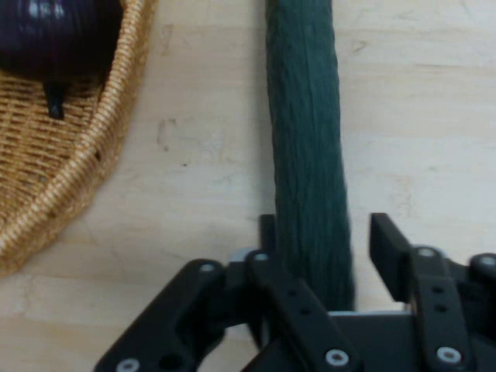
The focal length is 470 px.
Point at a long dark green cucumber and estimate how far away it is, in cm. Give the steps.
Location: (306, 116)
Endpoints: (273, 158), (341, 152)
Size in pixels = √((341 − 273)² + (158 − 152)²) = 68 px
Actual size ≈ 3.0 cm
Distance = focal length × actual size / size in pixels = 470 × 3.0 / 68 = 20.7 cm
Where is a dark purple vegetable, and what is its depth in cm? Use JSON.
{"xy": [46, 31], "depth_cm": 22.9}
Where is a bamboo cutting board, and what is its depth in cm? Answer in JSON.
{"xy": [201, 178], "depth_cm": 27.7}
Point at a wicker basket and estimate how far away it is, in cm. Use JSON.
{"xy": [70, 178], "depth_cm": 20.6}
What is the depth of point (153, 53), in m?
0.31
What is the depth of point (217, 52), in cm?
30.5
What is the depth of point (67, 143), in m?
0.28
